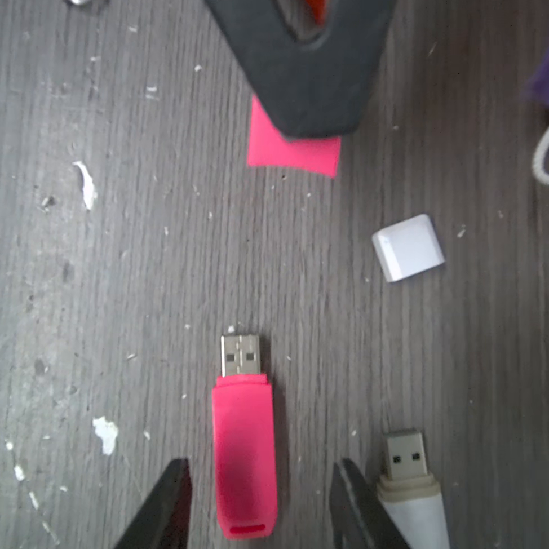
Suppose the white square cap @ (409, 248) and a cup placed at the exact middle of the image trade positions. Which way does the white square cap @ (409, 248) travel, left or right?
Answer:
left
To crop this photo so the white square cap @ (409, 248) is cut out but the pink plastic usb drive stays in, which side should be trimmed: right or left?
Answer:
right
